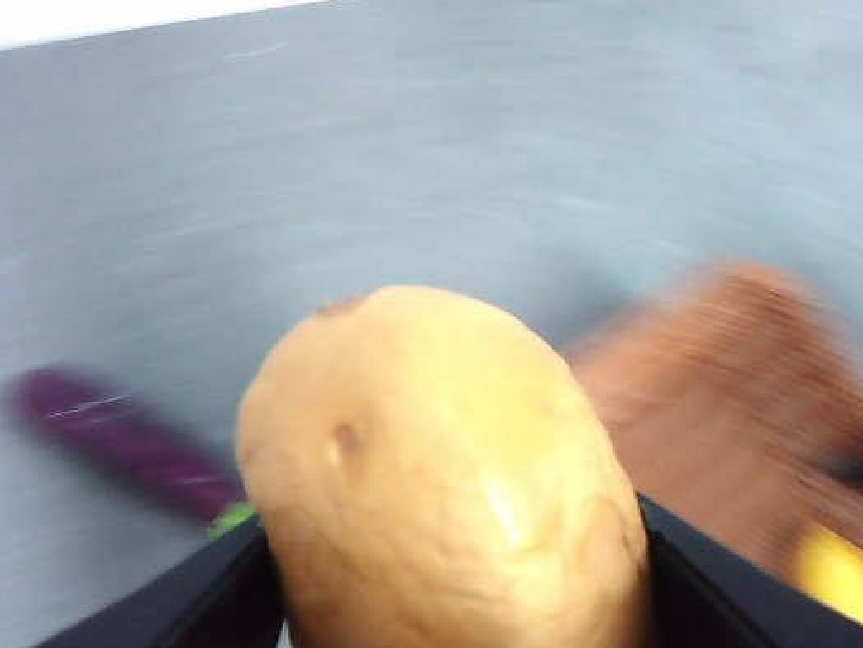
**Question:** Trading the positions of the purple eggplant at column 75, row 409 and the potato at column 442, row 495, which of them, the potato or the purple eggplant, moves to the left?
**Answer:** The potato

**Question:** If a reach ended at the purple eggplant instead of the potato, which way must the arm go to fix it, right or left?
**Answer:** Right

**Question:** Suppose one were moved onto the camera's line of sight to the other, both keeping their distances. Which of the potato or the purple eggplant would be blocked?
**Answer:** The purple eggplant

**Question:** Flicking between left and right images of a stereo camera here, which would appear to jump more: the potato or the purple eggplant?
**Answer:** The potato

